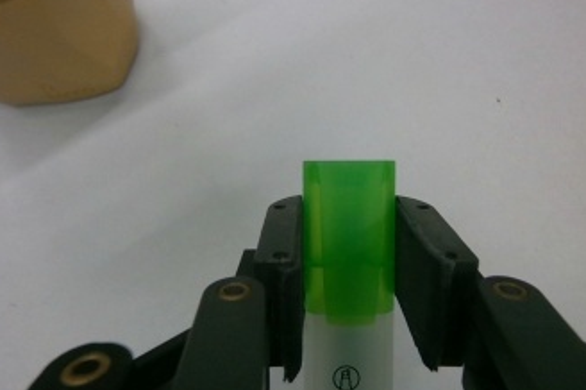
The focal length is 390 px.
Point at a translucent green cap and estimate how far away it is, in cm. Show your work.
Position in the image: (349, 188)
Endpoints: (349, 161), (349, 322)
Size in the image = 322 - 161 = 161 px
Physical size ~ 3.8 cm
Distance from the camera = focal length * physical size / size in the image = 390 * 3.8 / 161 = 9.2 cm
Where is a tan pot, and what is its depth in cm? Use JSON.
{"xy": [38, 43], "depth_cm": 14.5}
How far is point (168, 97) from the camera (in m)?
0.187
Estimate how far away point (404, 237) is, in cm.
8.8
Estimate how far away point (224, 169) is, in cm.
17.5
